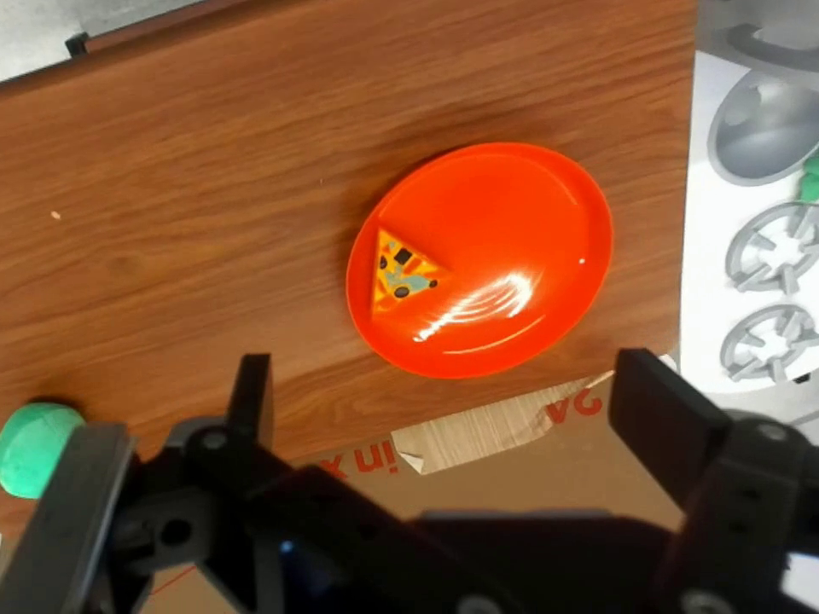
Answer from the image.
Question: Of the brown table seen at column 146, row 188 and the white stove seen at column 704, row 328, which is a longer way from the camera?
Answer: The white stove

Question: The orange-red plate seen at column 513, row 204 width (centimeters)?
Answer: 19.1 centimeters

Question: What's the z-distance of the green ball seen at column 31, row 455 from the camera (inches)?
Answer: 16.9 inches

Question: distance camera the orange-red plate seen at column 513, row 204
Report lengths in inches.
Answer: 17.0 inches

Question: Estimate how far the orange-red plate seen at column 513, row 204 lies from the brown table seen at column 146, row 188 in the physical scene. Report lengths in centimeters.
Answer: 24.5 centimeters

